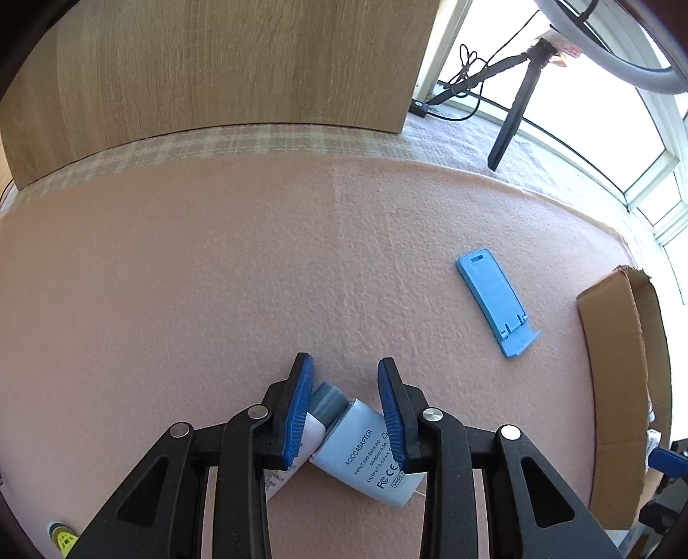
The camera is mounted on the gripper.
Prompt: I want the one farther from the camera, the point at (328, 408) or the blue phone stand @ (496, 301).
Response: blue phone stand @ (496, 301)

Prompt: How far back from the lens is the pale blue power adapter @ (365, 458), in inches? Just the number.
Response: 3.7

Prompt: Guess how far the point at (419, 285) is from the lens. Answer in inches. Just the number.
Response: 6.1

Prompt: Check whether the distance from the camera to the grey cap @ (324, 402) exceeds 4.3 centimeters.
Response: yes

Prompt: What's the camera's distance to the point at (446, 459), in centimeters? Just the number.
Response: 5.7

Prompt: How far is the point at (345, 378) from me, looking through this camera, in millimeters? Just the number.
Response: 126

